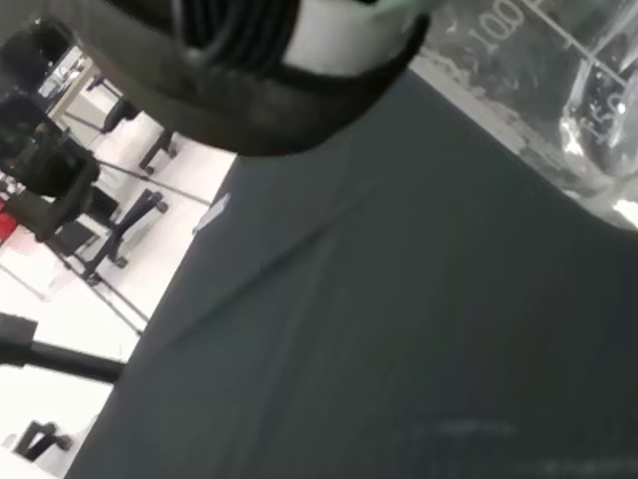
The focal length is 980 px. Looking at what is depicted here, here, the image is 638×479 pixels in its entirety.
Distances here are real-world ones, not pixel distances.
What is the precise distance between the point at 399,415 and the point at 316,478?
46 mm

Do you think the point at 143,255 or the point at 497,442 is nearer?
the point at 497,442

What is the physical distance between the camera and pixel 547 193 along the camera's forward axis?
38.0 centimetres

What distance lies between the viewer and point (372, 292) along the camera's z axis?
45.3cm

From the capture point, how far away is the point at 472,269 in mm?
388

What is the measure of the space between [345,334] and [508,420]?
152 millimetres

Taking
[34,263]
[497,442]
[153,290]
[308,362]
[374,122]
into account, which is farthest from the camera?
[34,263]

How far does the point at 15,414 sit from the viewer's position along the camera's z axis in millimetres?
4558

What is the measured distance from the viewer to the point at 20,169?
502.7 cm

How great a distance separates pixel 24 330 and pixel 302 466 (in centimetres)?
41.0

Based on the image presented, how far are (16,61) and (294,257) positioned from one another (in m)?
6.069

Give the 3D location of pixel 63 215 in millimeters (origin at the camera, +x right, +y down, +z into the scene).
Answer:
(-1276, -118, 4996)

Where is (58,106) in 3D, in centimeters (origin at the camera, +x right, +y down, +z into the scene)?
(-160.3, -82.0, 620.8)

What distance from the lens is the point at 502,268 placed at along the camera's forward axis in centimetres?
36.9

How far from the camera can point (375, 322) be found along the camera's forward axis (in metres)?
0.427

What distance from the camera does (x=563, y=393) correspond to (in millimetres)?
290

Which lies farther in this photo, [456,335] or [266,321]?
[266,321]

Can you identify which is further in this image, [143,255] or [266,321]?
[143,255]

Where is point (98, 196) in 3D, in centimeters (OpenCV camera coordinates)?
(-117.7, -23.0, 533.6)

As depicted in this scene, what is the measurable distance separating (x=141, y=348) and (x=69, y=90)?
5788 millimetres

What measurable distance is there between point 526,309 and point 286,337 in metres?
0.192

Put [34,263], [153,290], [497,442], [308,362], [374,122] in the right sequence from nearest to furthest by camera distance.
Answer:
[497,442] → [308,362] → [374,122] → [153,290] → [34,263]

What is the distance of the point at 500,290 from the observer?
359 mm
